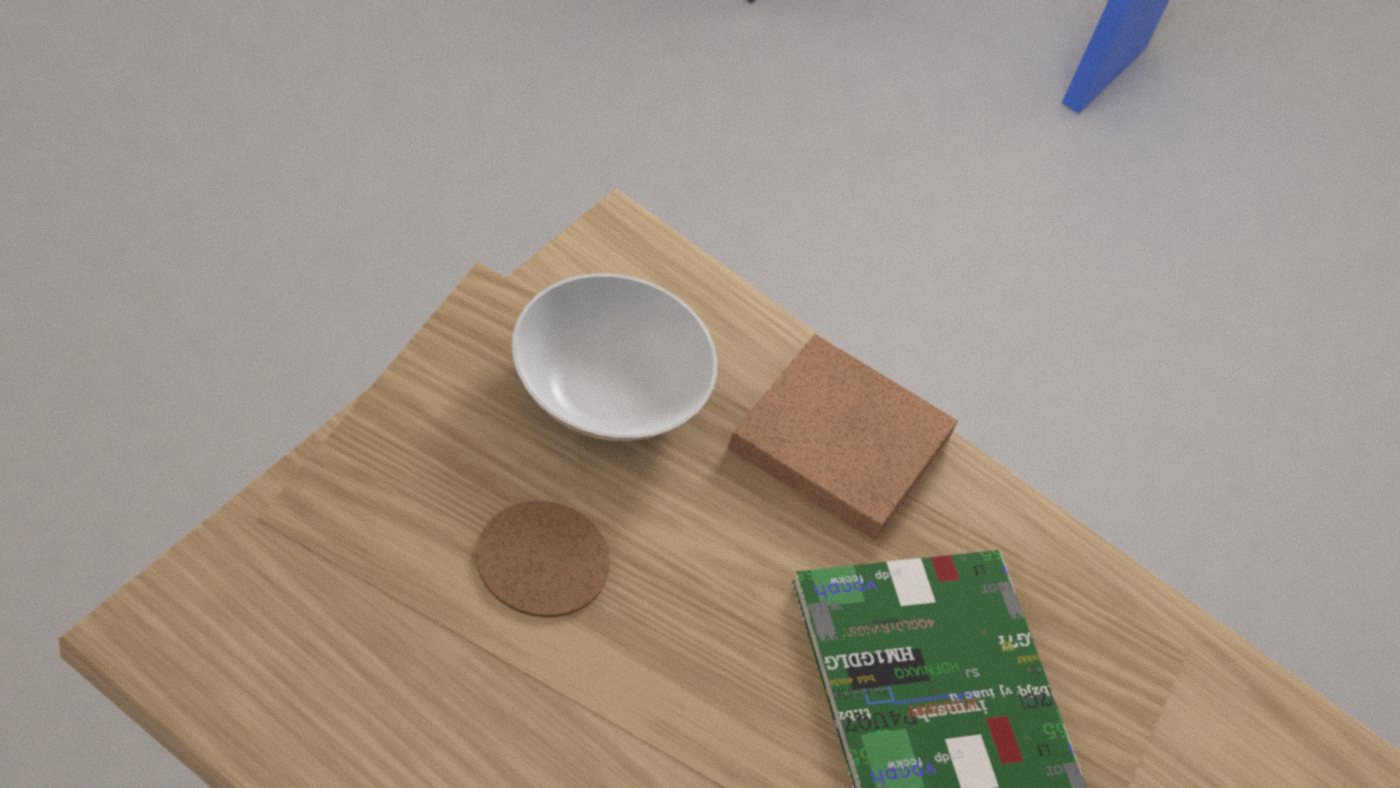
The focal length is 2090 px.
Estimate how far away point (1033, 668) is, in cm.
149.4
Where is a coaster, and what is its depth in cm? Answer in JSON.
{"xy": [543, 559], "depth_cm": 148.3}
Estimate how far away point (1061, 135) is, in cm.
318.0
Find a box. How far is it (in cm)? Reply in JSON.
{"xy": [843, 436], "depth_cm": 157.8}
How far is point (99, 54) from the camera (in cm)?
291.0
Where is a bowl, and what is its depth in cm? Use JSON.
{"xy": [614, 356], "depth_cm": 160.6}
